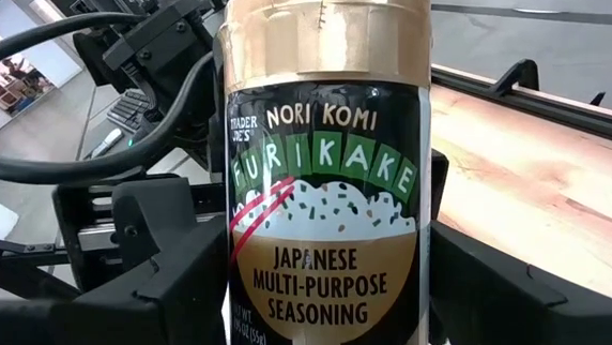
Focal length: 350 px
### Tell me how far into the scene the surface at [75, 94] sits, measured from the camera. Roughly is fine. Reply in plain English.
Estimated at 4.6 m.

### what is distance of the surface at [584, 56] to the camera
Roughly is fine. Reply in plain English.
The surface at [584, 56] sits about 1.7 m away.

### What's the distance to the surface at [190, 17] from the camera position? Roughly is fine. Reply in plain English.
Its depth is about 0.2 m.

